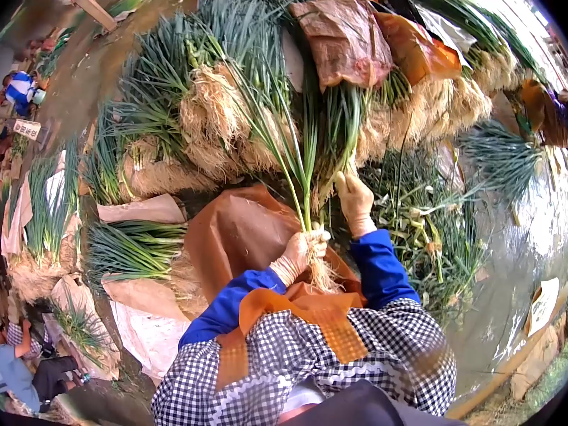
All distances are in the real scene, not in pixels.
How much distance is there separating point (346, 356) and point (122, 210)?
97.3cm

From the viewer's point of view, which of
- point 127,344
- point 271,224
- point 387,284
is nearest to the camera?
point 387,284

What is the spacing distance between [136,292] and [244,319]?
2.721ft

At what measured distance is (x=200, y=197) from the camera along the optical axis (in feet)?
2.994

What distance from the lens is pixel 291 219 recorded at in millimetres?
562

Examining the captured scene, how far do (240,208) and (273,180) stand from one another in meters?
0.370

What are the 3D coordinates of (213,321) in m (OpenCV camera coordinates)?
(-0.135, 0.213, 0.371)

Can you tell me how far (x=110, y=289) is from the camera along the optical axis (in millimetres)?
819

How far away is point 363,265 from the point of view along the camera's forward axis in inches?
17.68

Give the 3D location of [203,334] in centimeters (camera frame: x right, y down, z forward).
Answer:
(-15.0, 22.9, 34.5)

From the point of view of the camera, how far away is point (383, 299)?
0.394 meters

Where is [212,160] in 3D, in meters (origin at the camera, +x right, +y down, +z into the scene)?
(-0.184, -0.136, 0.529)

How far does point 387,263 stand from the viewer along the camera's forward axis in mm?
421

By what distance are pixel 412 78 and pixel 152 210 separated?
42.28 inches

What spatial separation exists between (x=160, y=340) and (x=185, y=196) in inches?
31.33

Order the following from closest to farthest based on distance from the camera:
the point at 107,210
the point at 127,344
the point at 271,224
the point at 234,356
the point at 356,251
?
the point at 234,356 → the point at 356,251 → the point at 271,224 → the point at 107,210 → the point at 127,344

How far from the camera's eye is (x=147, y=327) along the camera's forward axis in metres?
0.904

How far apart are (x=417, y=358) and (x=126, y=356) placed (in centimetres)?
164.0

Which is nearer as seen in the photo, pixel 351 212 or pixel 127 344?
pixel 351 212

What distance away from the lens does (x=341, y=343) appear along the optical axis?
0.241 meters

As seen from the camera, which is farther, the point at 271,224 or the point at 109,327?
the point at 109,327

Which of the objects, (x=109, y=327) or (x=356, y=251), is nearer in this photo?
(x=356, y=251)

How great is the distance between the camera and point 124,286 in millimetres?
790
